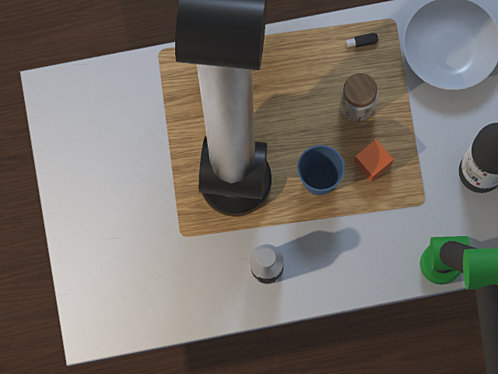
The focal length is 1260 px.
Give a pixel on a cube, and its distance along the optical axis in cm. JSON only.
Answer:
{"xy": [373, 160], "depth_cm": 213.2}

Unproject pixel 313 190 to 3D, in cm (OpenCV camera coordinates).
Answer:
(10.7, 0.6, 208.3)

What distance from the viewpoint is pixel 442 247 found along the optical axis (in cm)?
198.0

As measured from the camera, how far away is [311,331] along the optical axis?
272.6cm

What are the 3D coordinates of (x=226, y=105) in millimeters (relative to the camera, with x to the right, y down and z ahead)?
(-31, -109, 1702)

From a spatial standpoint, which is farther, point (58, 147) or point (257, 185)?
point (58, 147)

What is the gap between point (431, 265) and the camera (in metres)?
2.029

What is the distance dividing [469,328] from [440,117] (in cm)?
69.1

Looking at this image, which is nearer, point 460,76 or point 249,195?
point 249,195

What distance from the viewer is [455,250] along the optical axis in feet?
6.073

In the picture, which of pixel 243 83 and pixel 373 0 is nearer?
pixel 243 83

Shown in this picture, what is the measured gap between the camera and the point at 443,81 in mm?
2188

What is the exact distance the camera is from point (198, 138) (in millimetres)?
2195

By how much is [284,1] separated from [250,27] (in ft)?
4.587

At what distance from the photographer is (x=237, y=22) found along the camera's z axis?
4.935 feet

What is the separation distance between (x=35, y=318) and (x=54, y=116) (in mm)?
685

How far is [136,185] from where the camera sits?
2182mm

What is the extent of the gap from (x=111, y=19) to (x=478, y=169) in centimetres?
114.8

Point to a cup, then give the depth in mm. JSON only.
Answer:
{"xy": [320, 169], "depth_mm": 2174}
